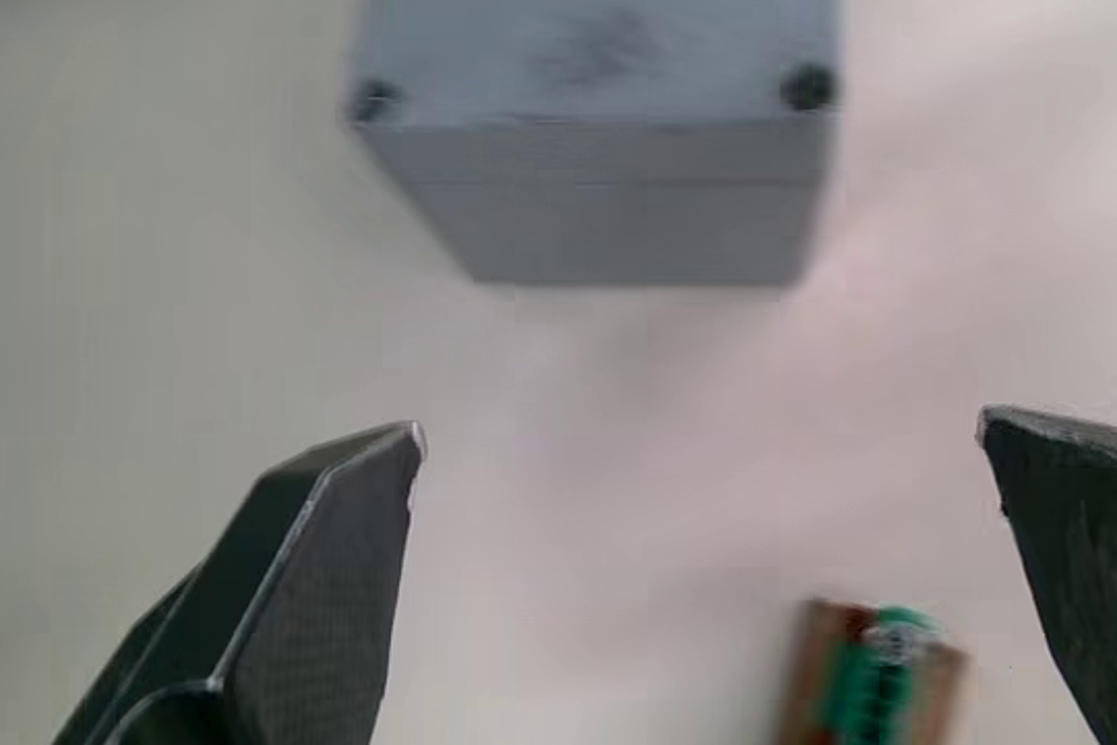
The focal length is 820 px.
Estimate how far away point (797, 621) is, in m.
0.16
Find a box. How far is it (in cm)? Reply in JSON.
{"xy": [605, 218], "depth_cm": 15.1}
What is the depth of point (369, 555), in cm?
8.3
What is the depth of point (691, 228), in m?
0.15
